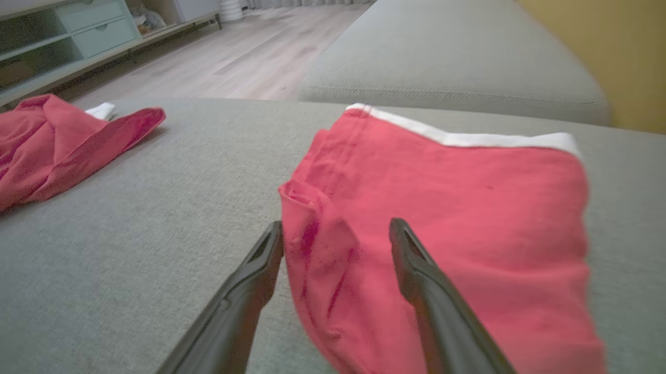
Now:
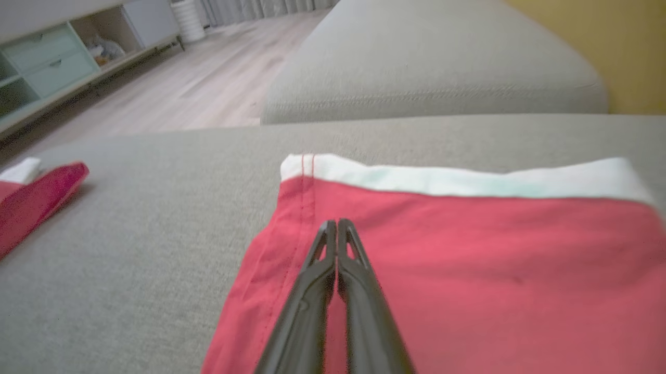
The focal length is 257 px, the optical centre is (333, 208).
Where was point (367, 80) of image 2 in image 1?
[395, 75]
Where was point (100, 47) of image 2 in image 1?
[143, 16]
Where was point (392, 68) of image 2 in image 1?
[419, 67]
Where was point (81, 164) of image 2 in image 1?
[160, 110]
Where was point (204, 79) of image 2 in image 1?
[238, 59]
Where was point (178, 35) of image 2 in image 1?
[217, 13]
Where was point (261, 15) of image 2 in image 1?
[299, 3]
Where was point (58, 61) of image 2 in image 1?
[104, 25]
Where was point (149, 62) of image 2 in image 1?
[186, 37]
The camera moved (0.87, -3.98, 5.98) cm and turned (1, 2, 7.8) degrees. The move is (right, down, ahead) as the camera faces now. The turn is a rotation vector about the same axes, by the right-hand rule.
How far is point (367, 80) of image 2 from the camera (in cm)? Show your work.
Same point in image 1: (395, 75)
Lens distortion: small
Corrected for the turn = (395, 75) rotated by (-1, -2, -7.8) degrees = (367, 75)
Parallax in y = 75 - 80 = -5 px, too small to triangulate
Depth by eye ≈ 39.7 cm
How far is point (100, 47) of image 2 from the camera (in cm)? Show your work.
Same point in image 1: (143, 16)
Lens distortion: too large to triangulate
Depth by eye ≈ 187.3 cm
